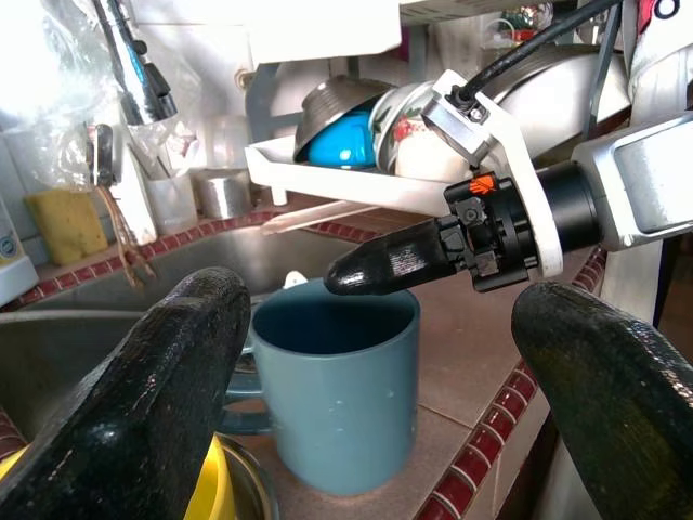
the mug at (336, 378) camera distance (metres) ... 0.192
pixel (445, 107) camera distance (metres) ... 0.217
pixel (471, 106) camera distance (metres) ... 0.214
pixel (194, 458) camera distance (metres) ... 0.073
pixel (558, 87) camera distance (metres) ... 0.467
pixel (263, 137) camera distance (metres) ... 0.719
